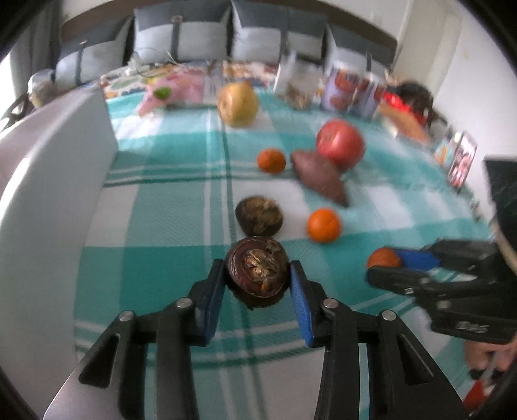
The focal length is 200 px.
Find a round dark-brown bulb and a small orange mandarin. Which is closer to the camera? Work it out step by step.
Round dark-brown bulb: at (256, 274), depth ≈ 11.1 cm
Small orange mandarin: at (323, 225), depth ≈ 16.6 cm
Comparison: 11.1 < 16.6
Answer: round dark-brown bulb
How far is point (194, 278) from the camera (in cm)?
14.4
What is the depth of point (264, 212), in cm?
16.2
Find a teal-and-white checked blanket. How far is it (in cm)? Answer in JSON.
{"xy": [161, 213], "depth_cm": 17.3}
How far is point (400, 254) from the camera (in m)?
0.133
